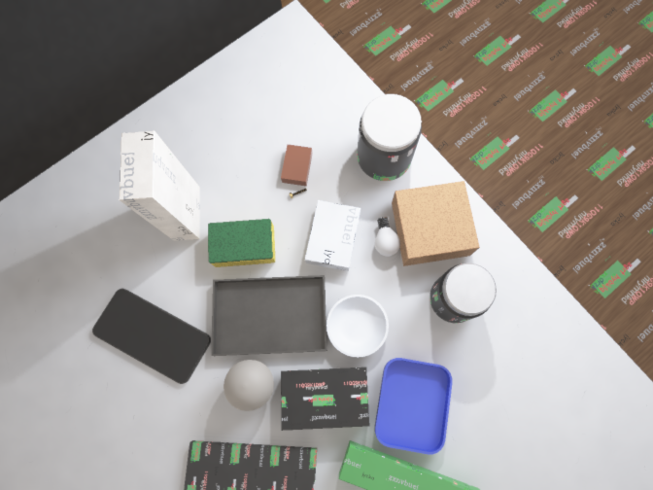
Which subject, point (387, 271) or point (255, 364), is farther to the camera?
point (387, 271)

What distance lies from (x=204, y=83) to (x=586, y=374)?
0.739 metres

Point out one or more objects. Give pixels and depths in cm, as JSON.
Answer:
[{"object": "box", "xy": [325, 399], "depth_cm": 66.1}, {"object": "jar", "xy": [388, 137], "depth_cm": 65.8}, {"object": "tray", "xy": [268, 315], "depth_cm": 72.4}]

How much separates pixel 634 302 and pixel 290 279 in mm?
1320

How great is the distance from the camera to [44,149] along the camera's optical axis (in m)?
0.857

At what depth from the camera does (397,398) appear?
69.0cm

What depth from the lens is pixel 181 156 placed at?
79.1cm

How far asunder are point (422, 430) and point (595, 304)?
1127mm

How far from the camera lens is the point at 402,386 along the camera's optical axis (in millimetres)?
694

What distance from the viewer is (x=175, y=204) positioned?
25.65 inches

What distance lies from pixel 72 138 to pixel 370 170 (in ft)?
1.739

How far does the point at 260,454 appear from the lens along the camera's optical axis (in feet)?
2.195

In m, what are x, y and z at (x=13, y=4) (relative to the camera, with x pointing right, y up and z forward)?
(-0.386, 0.297, 0.629)

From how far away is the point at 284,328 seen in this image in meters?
0.719

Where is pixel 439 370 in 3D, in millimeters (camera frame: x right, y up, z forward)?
(161, -179, 697)

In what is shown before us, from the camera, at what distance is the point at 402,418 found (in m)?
0.684

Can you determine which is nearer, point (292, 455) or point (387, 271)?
point (292, 455)

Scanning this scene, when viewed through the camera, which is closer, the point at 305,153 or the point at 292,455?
the point at 292,455
